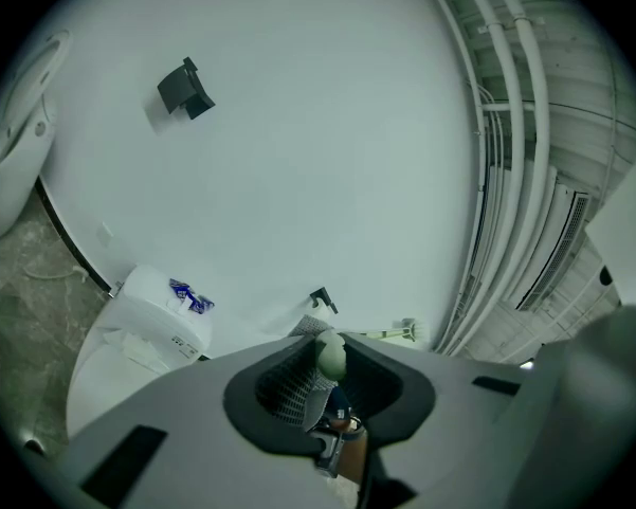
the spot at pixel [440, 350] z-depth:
2561 millimetres.
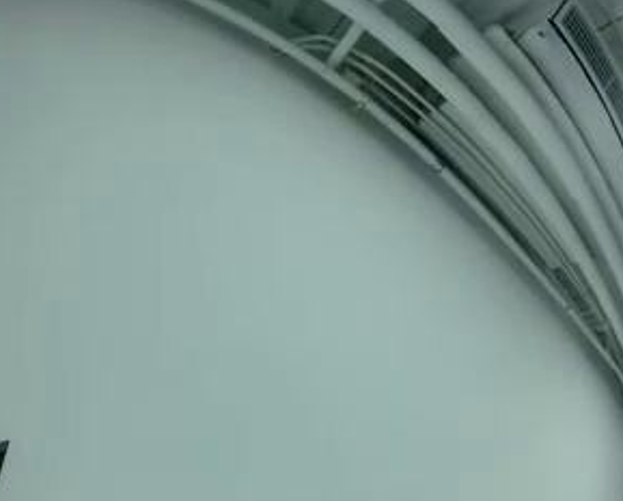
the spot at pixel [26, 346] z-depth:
507 millimetres.
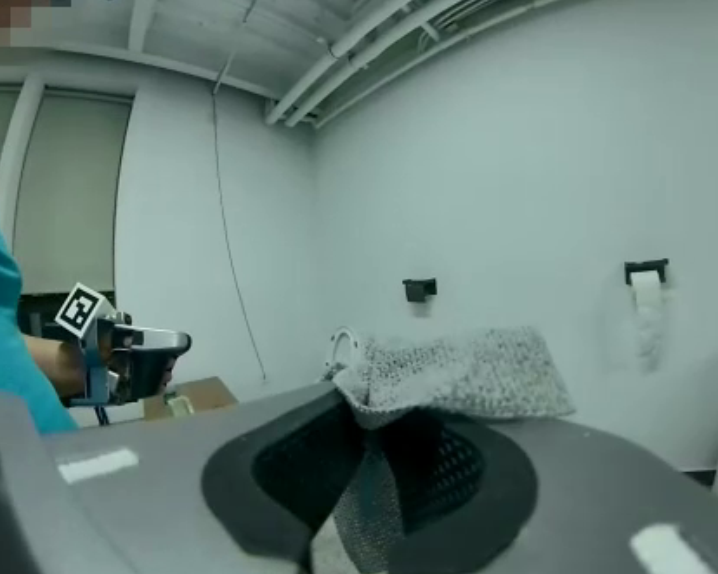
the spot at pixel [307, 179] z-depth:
2257 millimetres.
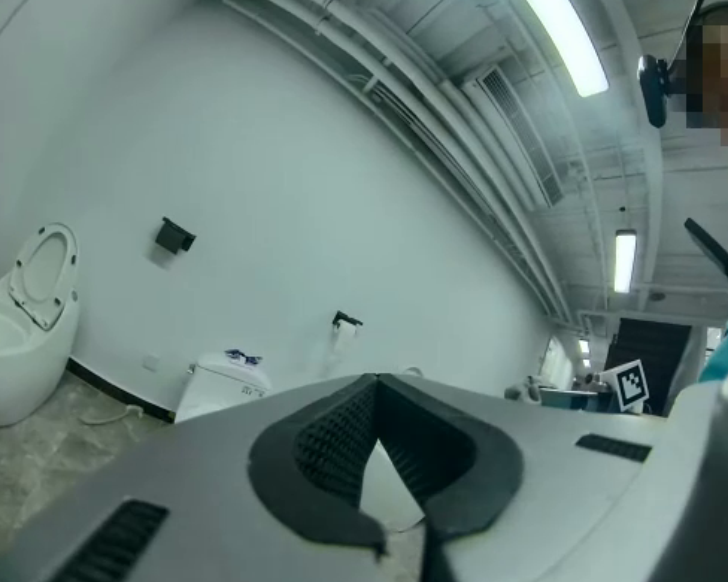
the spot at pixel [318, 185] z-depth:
1330 millimetres.
